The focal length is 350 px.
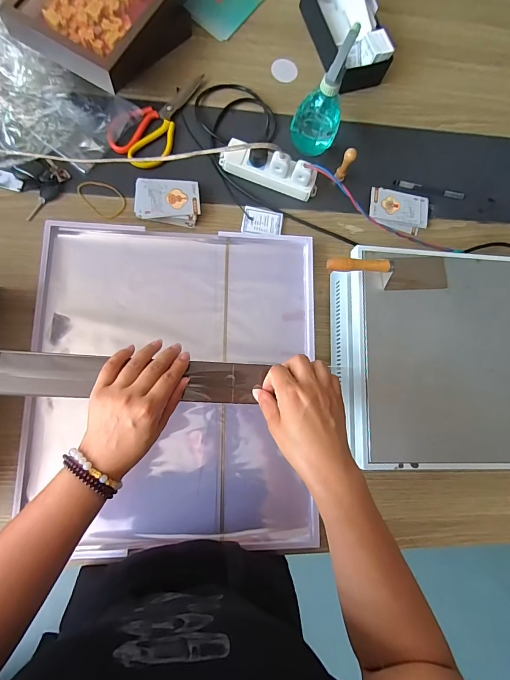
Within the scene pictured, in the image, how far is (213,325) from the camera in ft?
1.989

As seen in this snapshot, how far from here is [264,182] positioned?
0.654 m

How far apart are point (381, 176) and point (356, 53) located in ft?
0.770

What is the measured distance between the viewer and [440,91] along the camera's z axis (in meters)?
0.731

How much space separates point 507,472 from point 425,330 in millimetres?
338

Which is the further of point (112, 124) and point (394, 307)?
point (112, 124)

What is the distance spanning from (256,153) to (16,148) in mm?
404

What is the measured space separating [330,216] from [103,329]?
0.462 meters

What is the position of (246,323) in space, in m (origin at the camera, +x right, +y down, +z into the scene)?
(-0.015, -0.028, 0.612)

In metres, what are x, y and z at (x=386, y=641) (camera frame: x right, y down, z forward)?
(0.112, 0.257, 0.299)

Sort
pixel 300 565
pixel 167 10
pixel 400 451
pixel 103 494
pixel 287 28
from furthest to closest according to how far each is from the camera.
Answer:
pixel 287 28
pixel 167 10
pixel 300 565
pixel 400 451
pixel 103 494

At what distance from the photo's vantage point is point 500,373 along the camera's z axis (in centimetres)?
51.4

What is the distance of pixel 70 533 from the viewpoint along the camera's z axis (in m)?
0.323

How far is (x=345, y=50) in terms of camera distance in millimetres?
523

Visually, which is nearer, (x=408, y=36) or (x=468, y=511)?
(x=468, y=511)

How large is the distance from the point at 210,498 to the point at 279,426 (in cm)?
29.4

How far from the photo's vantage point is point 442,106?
722 millimetres

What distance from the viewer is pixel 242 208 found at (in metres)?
0.641

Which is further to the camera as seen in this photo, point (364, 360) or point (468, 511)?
point (468, 511)

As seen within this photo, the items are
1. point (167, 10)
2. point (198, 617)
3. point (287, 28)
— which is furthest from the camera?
point (287, 28)

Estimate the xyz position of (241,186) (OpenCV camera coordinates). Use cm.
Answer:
(-2.5, -28.6, 65.4)

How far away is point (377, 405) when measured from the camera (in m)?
0.483

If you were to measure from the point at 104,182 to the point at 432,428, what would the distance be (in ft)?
2.191
